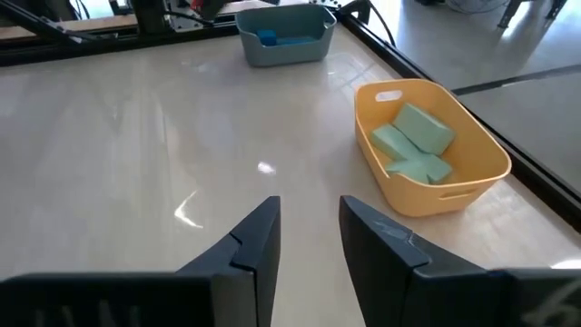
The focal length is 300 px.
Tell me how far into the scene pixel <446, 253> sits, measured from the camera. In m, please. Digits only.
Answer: 0.07
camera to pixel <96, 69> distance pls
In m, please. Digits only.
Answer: 0.48
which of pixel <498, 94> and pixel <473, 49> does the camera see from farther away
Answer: pixel <473, 49>
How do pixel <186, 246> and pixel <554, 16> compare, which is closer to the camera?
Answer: pixel <186, 246>
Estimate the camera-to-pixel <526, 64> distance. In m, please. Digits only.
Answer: 2.14
